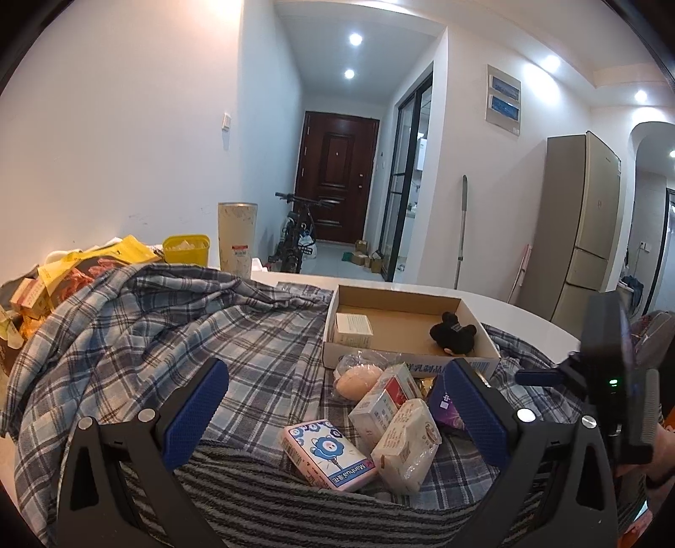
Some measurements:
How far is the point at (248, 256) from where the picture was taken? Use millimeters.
Roughly 503 mm.
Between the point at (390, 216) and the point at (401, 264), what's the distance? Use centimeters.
Approximately 61.7 cm.
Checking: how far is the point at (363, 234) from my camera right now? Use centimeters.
Approximately 422.3 cm.
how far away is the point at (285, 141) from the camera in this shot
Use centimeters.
Depth: 265.7 cm.
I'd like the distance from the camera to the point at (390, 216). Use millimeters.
2991 mm or so.
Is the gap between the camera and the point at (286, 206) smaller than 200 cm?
no
